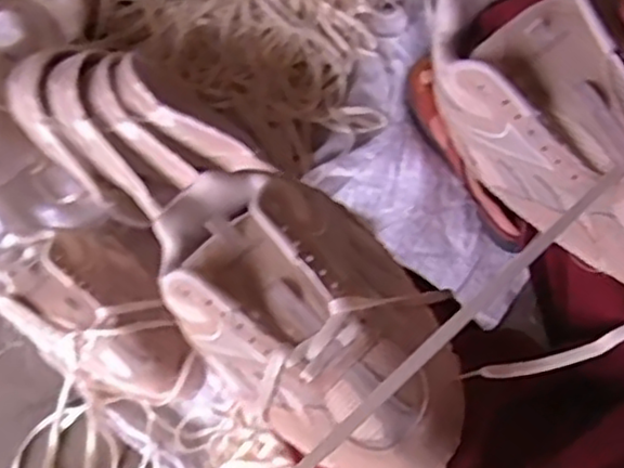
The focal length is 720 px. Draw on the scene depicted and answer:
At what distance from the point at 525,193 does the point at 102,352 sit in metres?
0.637

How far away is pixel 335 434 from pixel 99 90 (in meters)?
0.598

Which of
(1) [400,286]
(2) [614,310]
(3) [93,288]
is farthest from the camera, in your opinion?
(3) [93,288]

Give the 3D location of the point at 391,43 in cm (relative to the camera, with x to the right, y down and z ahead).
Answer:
(11.6, -26.2, 99.8)

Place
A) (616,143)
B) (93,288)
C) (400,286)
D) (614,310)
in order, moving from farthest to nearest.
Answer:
(93,288) > (400,286) > (614,310) > (616,143)

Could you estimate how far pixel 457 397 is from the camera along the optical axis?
1.449 feet

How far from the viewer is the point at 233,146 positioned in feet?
2.952

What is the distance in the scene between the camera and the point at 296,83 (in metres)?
1.000

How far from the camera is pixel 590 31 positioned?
39.0 centimetres

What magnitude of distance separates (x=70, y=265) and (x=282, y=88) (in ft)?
1.124

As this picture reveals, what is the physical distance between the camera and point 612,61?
1.279ft

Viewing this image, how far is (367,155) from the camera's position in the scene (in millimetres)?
965

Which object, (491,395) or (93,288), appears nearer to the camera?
(491,395)

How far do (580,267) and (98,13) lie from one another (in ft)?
2.686

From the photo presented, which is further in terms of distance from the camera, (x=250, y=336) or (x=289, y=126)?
(x=289, y=126)

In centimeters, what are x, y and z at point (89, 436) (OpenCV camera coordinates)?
(-26.4, 25.3, 97.1)

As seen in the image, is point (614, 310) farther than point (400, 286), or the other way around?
point (400, 286)

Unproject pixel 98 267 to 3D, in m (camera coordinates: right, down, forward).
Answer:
(-0.244, 0.041, 0.942)

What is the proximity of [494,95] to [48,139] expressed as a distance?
2.223 ft

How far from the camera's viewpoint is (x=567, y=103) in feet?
1.315

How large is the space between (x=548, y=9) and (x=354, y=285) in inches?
8.23

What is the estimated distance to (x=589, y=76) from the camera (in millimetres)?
402

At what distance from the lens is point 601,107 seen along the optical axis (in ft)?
1.297
